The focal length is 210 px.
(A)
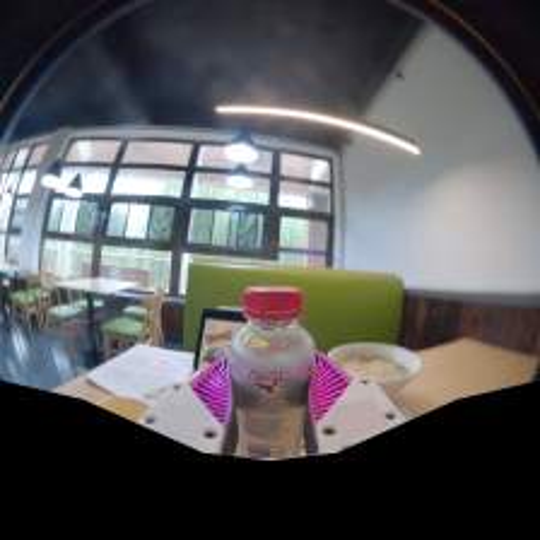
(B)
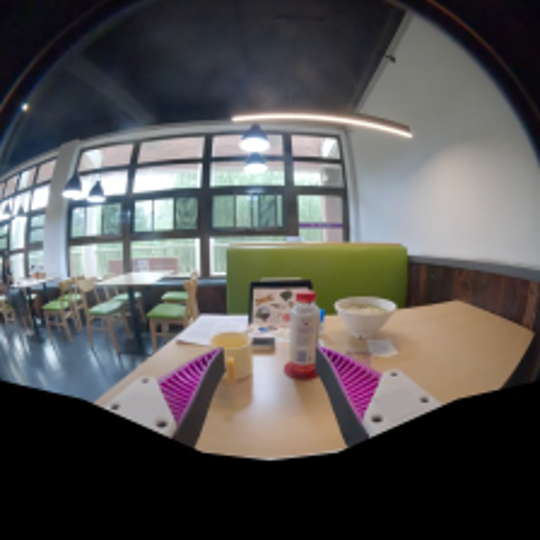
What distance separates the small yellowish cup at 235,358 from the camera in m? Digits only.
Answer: 0.38
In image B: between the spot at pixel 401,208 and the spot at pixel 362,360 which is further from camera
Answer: spot at pixel 401,208
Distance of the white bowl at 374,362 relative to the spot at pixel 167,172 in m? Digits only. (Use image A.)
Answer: 3.28
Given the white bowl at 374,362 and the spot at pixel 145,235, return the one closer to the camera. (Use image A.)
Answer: white bowl at 374,362
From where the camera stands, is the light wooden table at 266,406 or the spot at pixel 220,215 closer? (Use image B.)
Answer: light wooden table at 266,406
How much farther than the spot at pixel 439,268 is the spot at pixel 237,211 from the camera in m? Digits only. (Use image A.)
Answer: 1.79
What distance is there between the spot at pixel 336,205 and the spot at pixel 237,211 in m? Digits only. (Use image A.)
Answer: 1.45
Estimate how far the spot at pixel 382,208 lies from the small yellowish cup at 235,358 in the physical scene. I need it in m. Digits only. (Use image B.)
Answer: 2.34
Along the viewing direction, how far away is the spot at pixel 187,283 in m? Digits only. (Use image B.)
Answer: 1.72
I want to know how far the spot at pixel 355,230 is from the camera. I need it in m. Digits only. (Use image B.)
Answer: 2.96
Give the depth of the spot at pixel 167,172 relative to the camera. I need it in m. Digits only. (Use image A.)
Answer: 2.61
